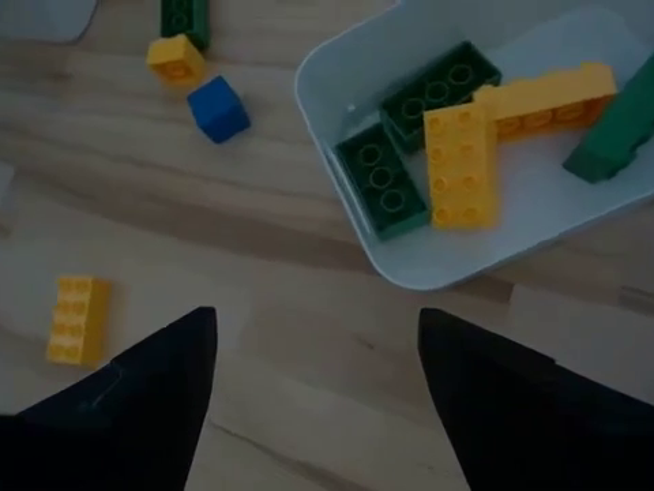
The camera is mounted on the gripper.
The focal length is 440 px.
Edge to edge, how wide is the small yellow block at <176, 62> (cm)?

I'd say 4.2 centimeters.

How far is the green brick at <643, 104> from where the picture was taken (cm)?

I'd say 21.3 centimeters.

